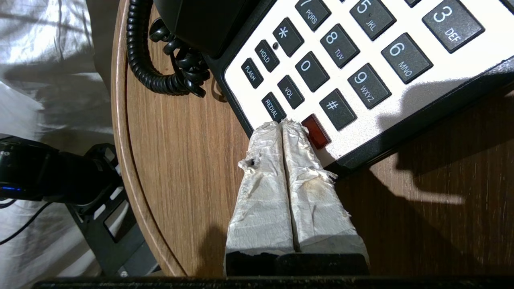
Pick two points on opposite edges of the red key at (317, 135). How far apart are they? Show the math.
Actual span ≈ 1.5 cm
Opposite edges: (306, 118), (324, 146)
Apparent span = √((324 - 306)² + (146 - 118)²) = 33 px
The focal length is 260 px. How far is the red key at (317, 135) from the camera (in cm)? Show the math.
Depth = focal length · actual span / apparent span = 260 · 1.5 / 33 = 11.8 cm
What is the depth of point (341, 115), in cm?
10.5
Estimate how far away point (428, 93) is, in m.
0.085
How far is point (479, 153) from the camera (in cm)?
11.1
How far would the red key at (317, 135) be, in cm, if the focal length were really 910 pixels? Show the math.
Depth = focal length · actual span / apparent span = 910 · 1.5 / 33 = 41.4 cm
